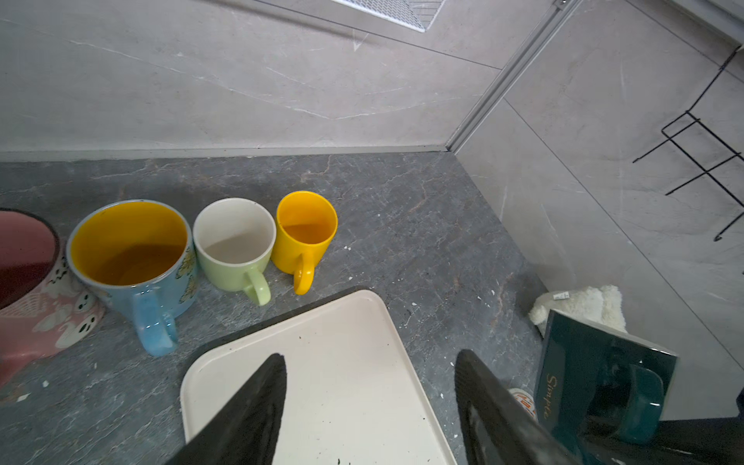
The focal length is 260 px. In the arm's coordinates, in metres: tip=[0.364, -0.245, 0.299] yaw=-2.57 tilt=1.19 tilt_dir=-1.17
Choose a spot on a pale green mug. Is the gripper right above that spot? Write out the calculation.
Pale green mug: at (233, 226)
Spot straight below the gripper: (272, 425)
Offset right in the picture ≈ -0.097 m
Offset up in the picture ≈ 0.185 m
Picture right, in the arm's axes = (cos(yaw), sin(yaw)) = (cos(-2.57), sin(-2.57)) = (-0.841, -0.541)
Picture up, in the arm's axes = (-sin(yaw), cos(yaw)) = (0.541, -0.841)
Move = offset right * picture right + offset up * picture up = -0.097 * (-0.841, -0.541) + 0.185 * (0.541, -0.841) = (0.182, -0.103) m
Target = tip + move = (0.364, -0.245) + (0.182, -0.103) = (0.546, -0.348) m
Distance to move = sqrt(0.182^2 + (-0.103)^2) = 0.209 m
Lined up (within 0.02 m)? 0.209 >= 0.02, so no
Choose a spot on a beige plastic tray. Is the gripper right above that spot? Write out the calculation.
Beige plastic tray: at (357, 409)
Spot straight below the gripper: (272, 425)
Offset right in the picture ≈ 0.103 m
Offset up in the picture ≈ 0.017 m
Picture right, in the arm's axes = (cos(yaw), sin(yaw)) = (cos(-2.57), sin(-2.57)) = (-0.841, -0.541)
Picture up, in the arm's axes = (-sin(yaw), cos(yaw)) = (0.541, -0.841)
Move = offset right * picture right + offset up * picture up = 0.103 * (-0.841, -0.541) + 0.017 * (0.541, -0.841) = (-0.077, -0.070) m
Target = tip + move = (0.364, -0.245) + (-0.077, -0.070) = (0.287, -0.315) m
Distance to move = sqrt((-0.077)^2 + (-0.070)^2) = 0.104 m
Lined up (within 0.02 m)? 0.104 >= 0.02, so no
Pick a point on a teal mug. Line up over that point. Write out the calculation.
Teal mug: at (130, 246)
Spot straight below the gripper: (272, 425)
Offset right in the picture ≈ -0.187 m
Offset up in the picture ≈ 0.140 m
Picture right, in the arm's axes = (cos(yaw), sin(yaw)) = (cos(-2.57), sin(-2.57)) = (-0.841, -0.541)
Picture up, in the arm's axes = (-sin(yaw), cos(yaw)) = (0.541, -0.841)
Move = offset right * picture right + offset up * picture up = -0.187 * (-0.841, -0.541) + 0.140 * (0.541, -0.841) = (0.233, -0.017) m
Target = tip + move = (0.364, -0.245) + (0.233, -0.017) = (0.597, -0.262) m
Distance to move = sqrt(0.233^2 + (-0.017)^2) = 0.234 m
Lined up already (within 0.02 m)? 0.234 >= 0.02, so no
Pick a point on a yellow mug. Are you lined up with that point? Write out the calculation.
Yellow mug: at (306, 214)
Spot straight below the gripper: (272, 425)
Offset right in the picture ≈ -0.012 m (measured parallel to the ground, though from here the point appears right of the landing spot)
Offset up in the picture ≈ 0.235 m
Picture right, in the arm's axes = (cos(yaw), sin(yaw)) = (cos(-2.57), sin(-2.57)) = (-0.841, -0.541)
Picture up, in the arm's axes = (-sin(yaw), cos(yaw)) = (0.541, -0.841)
Move = offset right * picture right + offset up * picture up = -0.012 * (-0.841, -0.541) + 0.235 * (0.541, -0.841) = (0.137, -0.191) m
Target = tip + move = (0.364, -0.245) + (0.137, -0.191) = (0.501, -0.436) m
Distance to move = sqrt(0.137^2 + (-0.191)^2) = 0.235 m
Lined up (within 0.02 m)? 0.235 >= 0.02, so no
